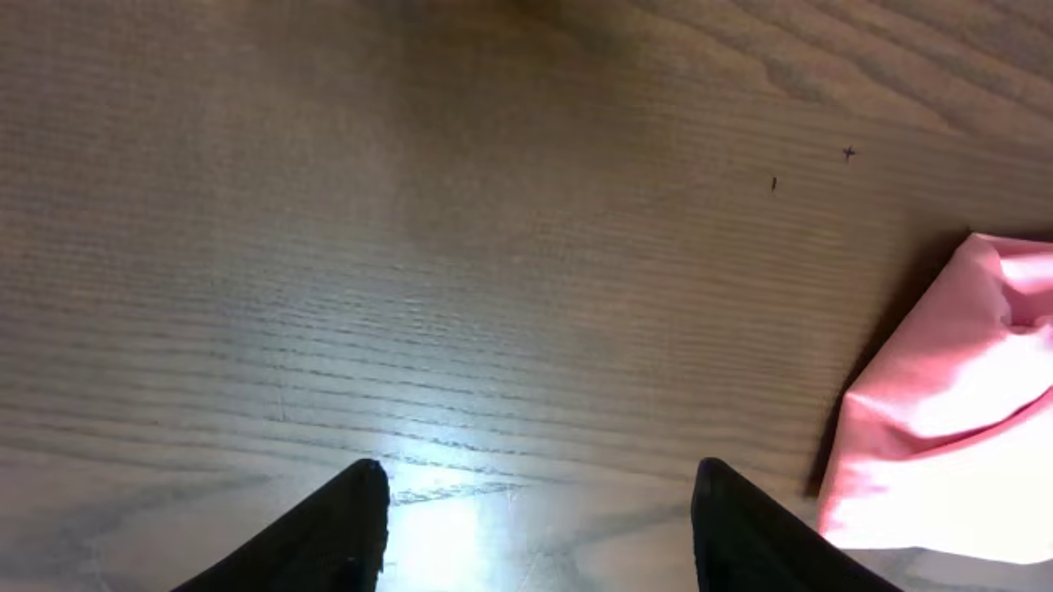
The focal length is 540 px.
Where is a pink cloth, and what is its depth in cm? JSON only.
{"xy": [938, 484], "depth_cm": 25.3}
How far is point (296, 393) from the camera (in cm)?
20.8
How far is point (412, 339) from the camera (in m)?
0.213
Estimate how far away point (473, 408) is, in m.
0.224
